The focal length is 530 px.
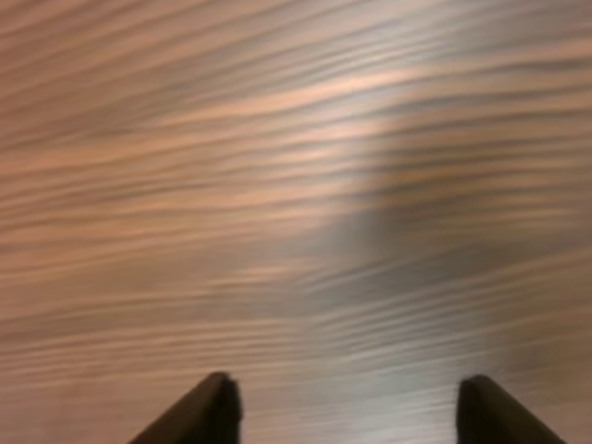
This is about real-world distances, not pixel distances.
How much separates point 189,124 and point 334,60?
0.210 feet

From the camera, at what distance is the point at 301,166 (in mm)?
211

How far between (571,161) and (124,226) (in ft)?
0.601

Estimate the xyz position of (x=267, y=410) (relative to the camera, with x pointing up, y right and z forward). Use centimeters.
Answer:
(-8.4, -1.2, 23.8)

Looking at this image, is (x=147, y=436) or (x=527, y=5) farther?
(x=527, y=5)

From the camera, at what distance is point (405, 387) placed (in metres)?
0.221

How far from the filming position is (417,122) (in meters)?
0.197

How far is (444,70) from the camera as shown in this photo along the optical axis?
0.626 feet

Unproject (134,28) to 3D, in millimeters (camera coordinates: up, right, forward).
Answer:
(77, -63, 213)

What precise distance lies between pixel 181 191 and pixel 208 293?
0.148 feet

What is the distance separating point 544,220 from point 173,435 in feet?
0.553

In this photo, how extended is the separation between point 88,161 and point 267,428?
0.458 feet

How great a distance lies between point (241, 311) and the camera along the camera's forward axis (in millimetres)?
230

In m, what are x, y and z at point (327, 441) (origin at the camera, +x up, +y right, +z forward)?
(-0.097, 0.015, 0.235)

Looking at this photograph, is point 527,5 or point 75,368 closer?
point 527,5

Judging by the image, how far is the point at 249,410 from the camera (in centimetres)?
24.0

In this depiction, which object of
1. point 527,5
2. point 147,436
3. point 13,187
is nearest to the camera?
point 147,436

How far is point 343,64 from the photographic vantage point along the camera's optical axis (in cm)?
19.8

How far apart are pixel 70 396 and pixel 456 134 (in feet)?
0.692

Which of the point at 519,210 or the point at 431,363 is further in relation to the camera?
the point at 431,363

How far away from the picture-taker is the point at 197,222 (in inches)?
8.87

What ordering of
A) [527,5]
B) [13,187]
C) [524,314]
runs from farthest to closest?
[13,187] > [524,314] > [527,5]

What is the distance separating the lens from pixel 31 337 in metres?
0.256
